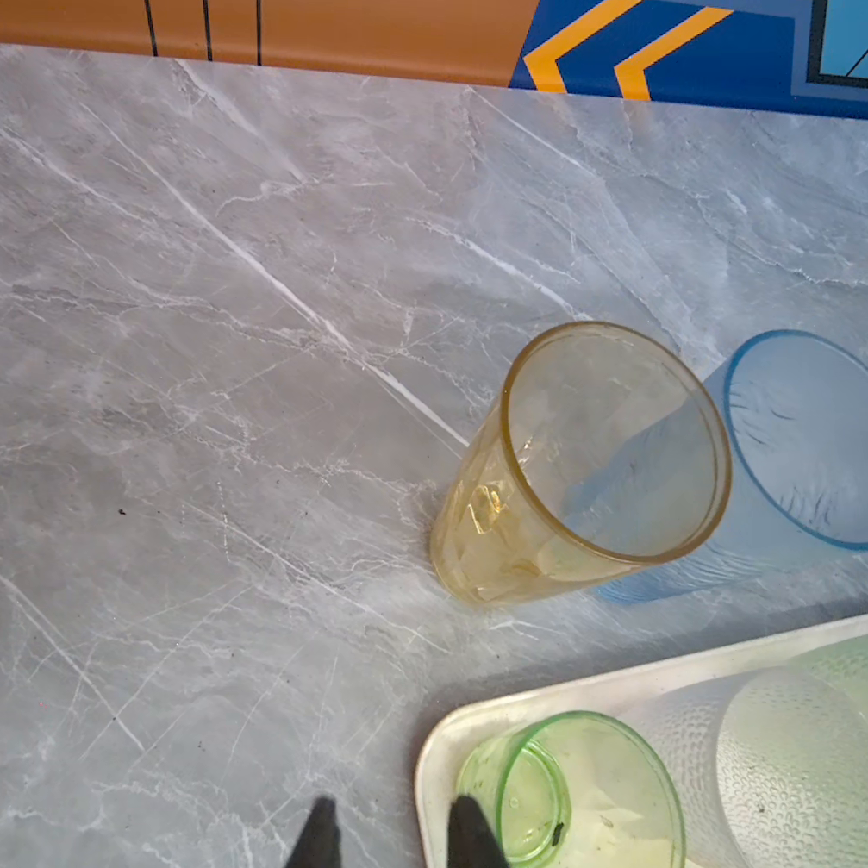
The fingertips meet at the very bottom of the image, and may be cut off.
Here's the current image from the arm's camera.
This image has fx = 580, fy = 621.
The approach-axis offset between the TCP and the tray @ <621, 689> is 17 centimetres.
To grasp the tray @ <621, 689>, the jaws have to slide right.
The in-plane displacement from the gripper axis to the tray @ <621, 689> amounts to 12 centimetres right and 13 centimetres down.
